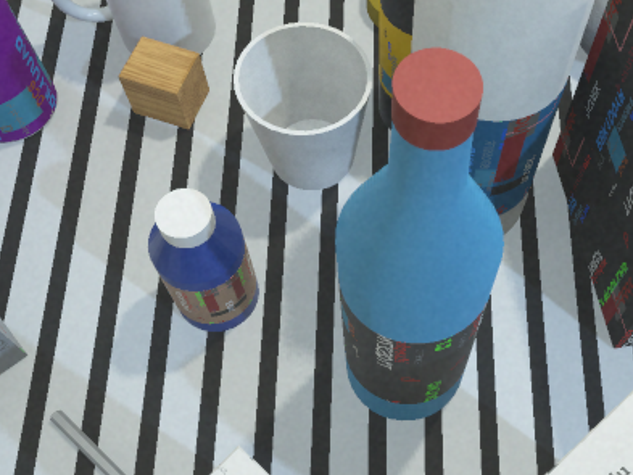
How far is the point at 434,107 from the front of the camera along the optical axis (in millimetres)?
275

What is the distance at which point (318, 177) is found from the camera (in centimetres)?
58.7

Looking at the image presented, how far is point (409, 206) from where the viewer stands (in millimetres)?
326

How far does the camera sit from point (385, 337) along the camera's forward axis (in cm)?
40.0

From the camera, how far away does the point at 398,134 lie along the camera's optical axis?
29.4 centimetres

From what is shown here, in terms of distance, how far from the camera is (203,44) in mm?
660

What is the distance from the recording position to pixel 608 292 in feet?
1.76

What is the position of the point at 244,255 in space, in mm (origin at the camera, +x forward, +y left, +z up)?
(512, 42, -11)

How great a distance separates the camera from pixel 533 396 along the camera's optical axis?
53.3 cm

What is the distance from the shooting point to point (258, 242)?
0.59 m
